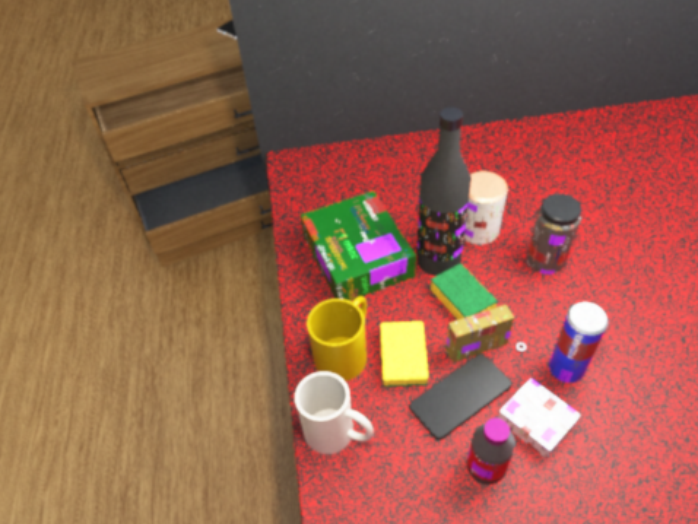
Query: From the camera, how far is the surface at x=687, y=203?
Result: roughly 112.9 cm
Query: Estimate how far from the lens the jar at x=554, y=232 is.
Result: roughly 96.0 cm
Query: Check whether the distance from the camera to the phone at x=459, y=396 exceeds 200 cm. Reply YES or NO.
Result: NO
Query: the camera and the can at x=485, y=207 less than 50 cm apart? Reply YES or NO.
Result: NO
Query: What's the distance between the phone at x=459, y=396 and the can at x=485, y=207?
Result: roughly 31.5 cm
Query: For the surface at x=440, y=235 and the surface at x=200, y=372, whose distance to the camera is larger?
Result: the surface at x=200, y=372
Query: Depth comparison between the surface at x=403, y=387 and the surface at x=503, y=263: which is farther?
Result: the surface at x=503, y=263
